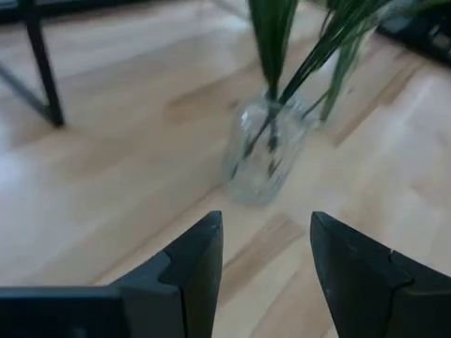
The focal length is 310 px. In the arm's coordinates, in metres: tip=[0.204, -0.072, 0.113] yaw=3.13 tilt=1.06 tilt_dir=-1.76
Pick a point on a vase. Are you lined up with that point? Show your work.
Vase: pixel (270, 127)
Spot straight below the gripper: (201, 313)
Offset right in the picture: about 0.029 m
Offset up in the picture: about 0.113 m
Picture right, in the arm's axes = (cos(yaw), sin(yaw)) = (cos(3.13), sin(3.13)) = (-1.000, 0.012)
Picture up, in the arm's axes = (-sin(yaw), cos(yaw)) = (-0.012, -1.000)
Move = offset right * picture right + offset up * picture up = 0.029 * (-1.000, 0.012) + 0.113 * (-0.012, -1.000) = (-0.030, -0.113) m
New position = tip + move = (0.204, -0.072) + (-0.030, -0.113) = (0.174, -0.185) m
Distance to move = sqrt((-0.030)^2 + (-0.113)^2) = 0.117 m
Lined up (within 0.02 m)? 0.117 >= 0.02, so no
